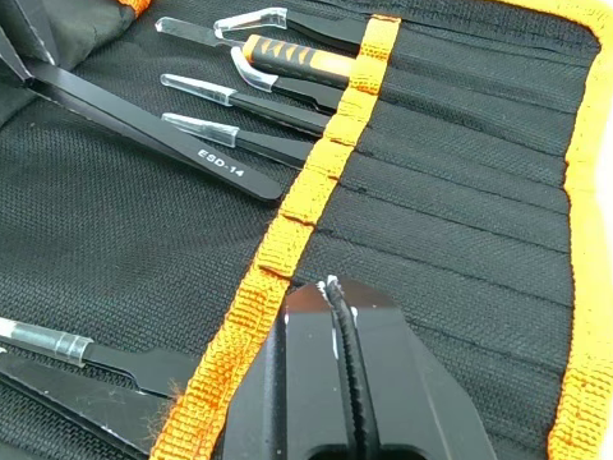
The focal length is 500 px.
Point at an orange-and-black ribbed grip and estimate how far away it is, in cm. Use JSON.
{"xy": [275, 56], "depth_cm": 16.8}
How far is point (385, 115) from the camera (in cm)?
15.5
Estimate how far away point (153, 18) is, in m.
0.186
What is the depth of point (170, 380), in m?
0.097
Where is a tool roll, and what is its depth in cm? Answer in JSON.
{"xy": [442, 193], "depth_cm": 13.1}
